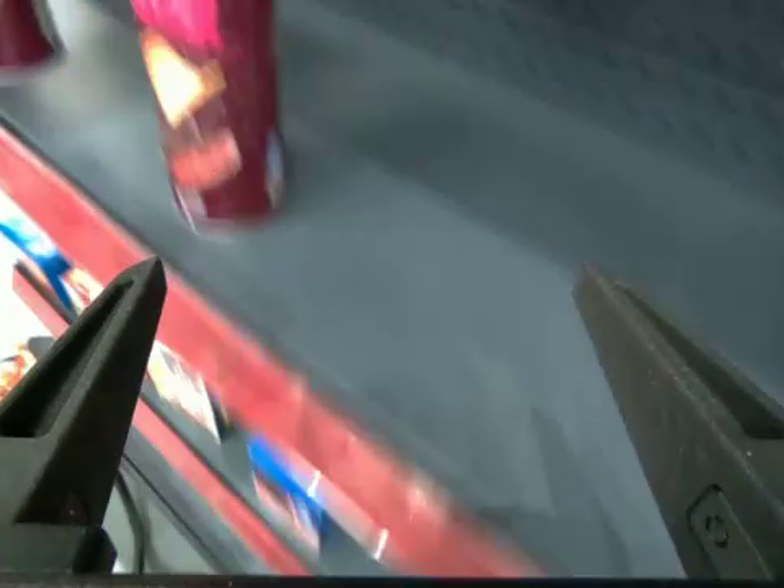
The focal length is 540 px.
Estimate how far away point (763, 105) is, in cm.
34.4
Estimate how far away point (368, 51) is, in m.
0.475
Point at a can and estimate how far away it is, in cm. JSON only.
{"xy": [209, 54], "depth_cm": 22.6}
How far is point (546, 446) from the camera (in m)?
0.239
